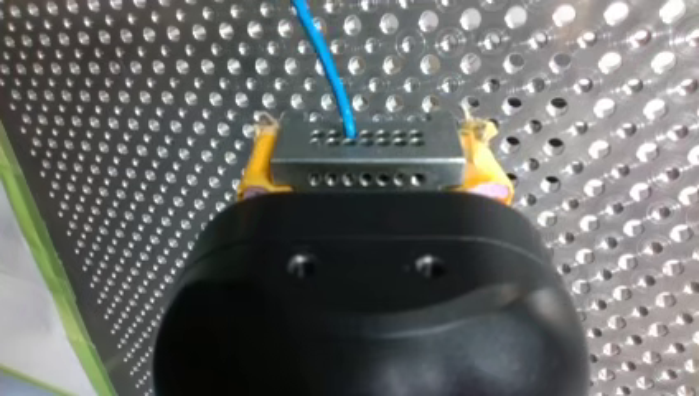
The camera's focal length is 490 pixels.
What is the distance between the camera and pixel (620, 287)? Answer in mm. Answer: 263 mm.
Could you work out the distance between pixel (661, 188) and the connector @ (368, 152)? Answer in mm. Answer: 178 mm.
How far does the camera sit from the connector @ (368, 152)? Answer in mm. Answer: 122 mm.
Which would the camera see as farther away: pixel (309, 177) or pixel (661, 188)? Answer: Pixel (661, 188).
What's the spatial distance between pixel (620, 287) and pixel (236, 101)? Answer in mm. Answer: 245 mm.
